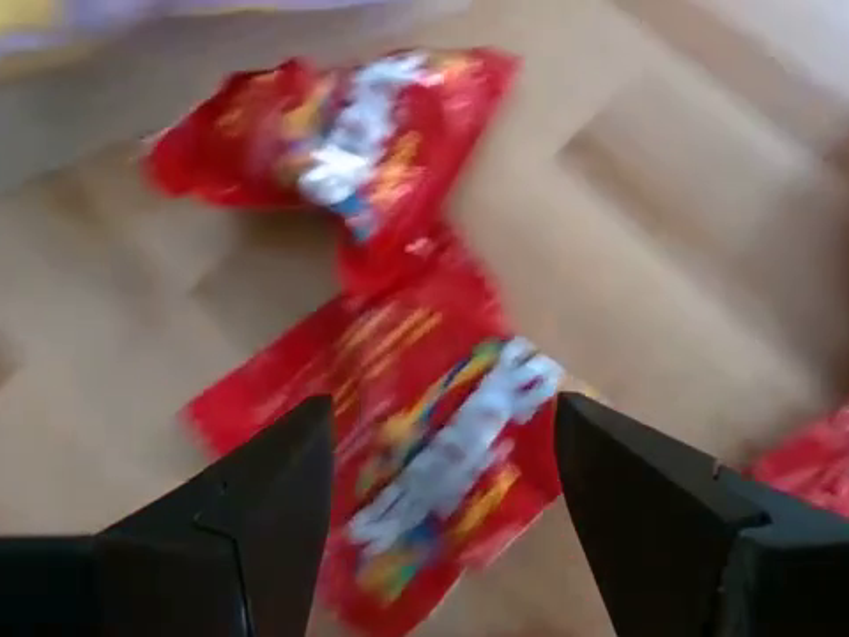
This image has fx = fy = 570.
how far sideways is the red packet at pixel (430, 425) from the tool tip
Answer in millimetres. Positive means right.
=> -4
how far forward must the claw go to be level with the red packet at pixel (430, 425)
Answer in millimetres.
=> 12
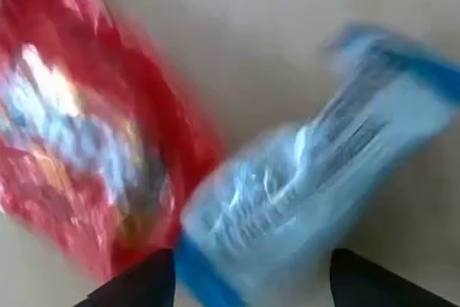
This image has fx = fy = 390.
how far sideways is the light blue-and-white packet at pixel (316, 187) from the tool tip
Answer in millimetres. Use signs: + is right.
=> +10
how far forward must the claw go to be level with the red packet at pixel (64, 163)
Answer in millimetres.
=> 12
